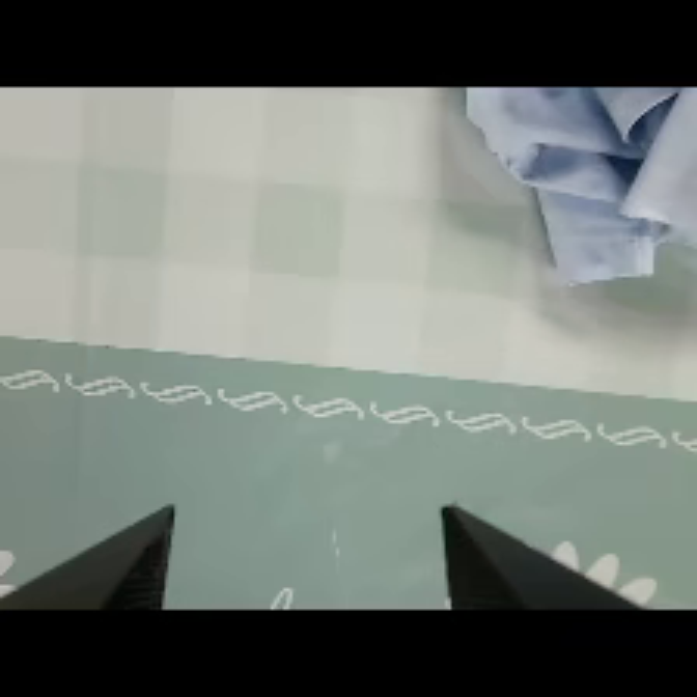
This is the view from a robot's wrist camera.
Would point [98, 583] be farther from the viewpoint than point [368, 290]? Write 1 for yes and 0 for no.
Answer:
0
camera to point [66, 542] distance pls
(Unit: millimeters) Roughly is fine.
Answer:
343 millimeters
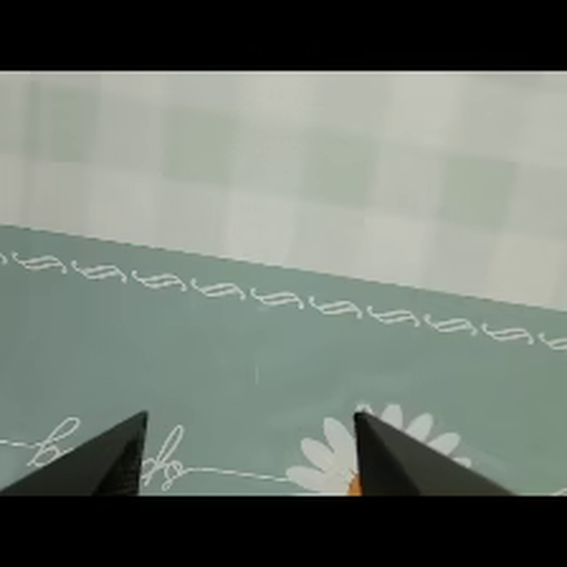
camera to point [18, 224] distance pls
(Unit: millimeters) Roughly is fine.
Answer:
342 millimeters
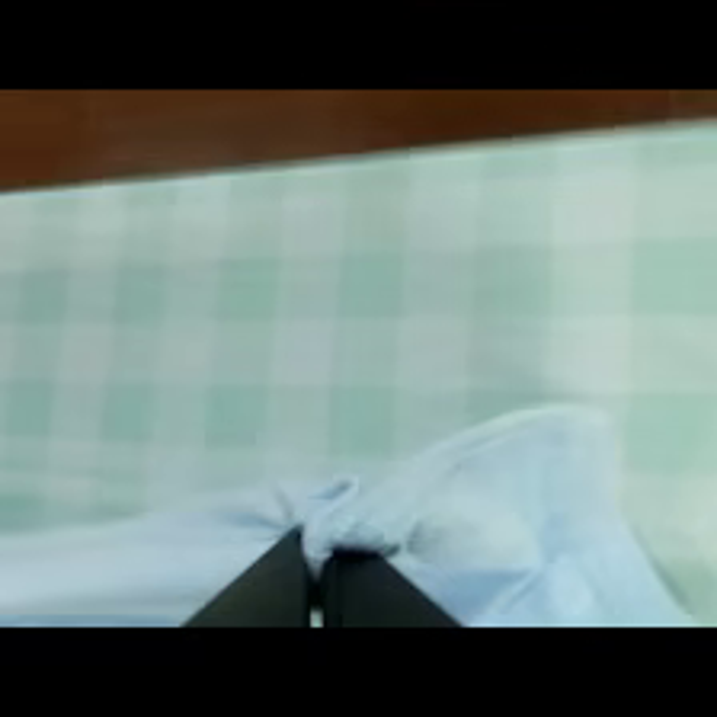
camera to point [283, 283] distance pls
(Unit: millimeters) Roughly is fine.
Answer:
441 millimeters
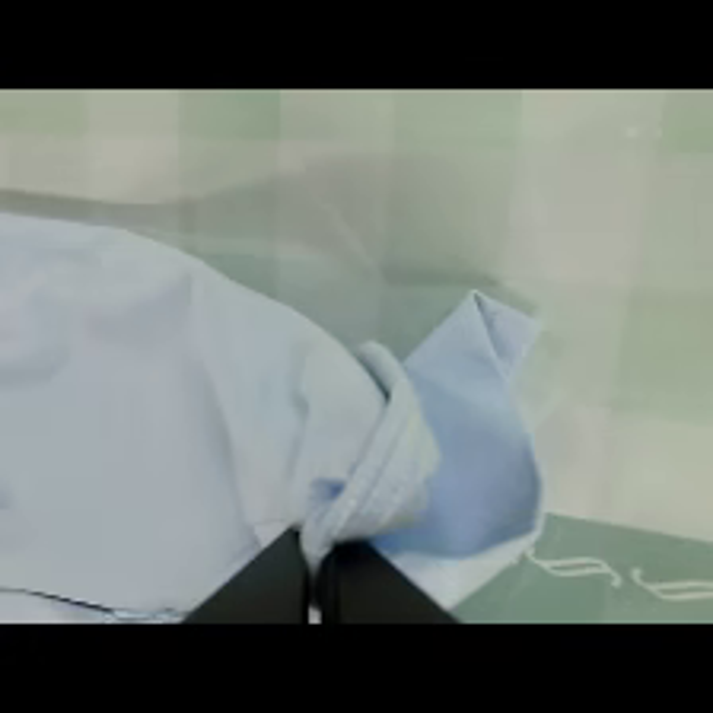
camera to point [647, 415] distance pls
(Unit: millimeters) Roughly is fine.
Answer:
238 millimeters
